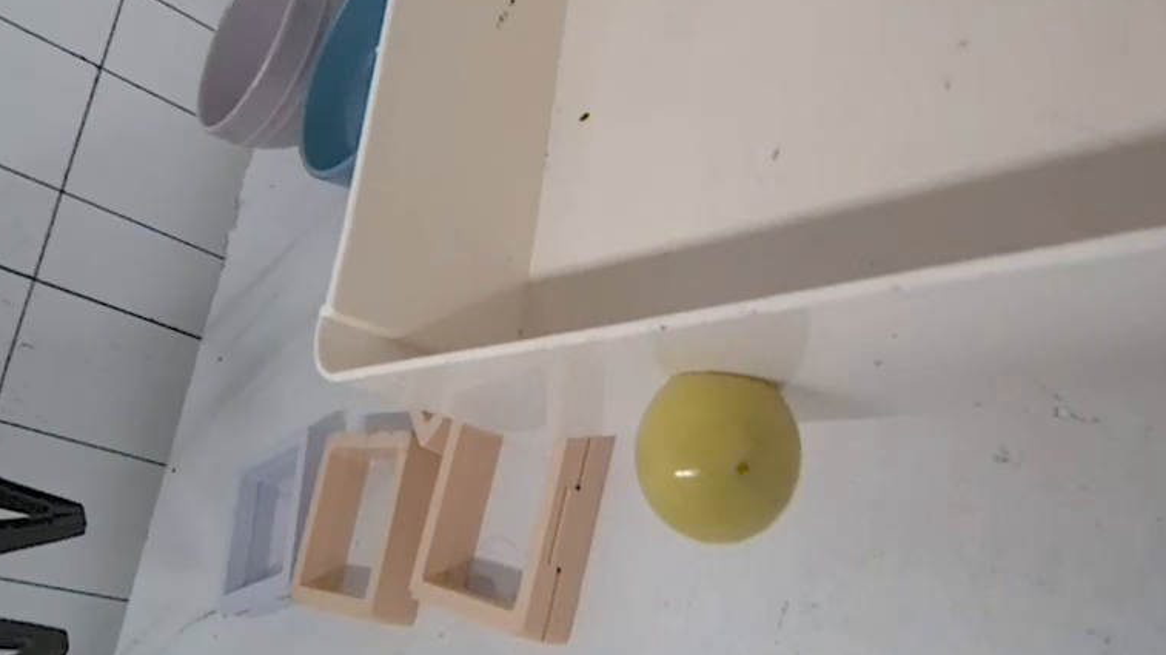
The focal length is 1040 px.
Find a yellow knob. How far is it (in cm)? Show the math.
Location: (717, 458)
Edges: (636, 457), (801, 457)
Apparent span = 801 - 636 = 165 px
True span: about 2.8 cm
Distance = focal length * true span / apparent span = 1040 * 2.8 / 165 = 17.6 cm
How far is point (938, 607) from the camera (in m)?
0.248
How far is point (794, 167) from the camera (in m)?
0.210
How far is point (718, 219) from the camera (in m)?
0.223
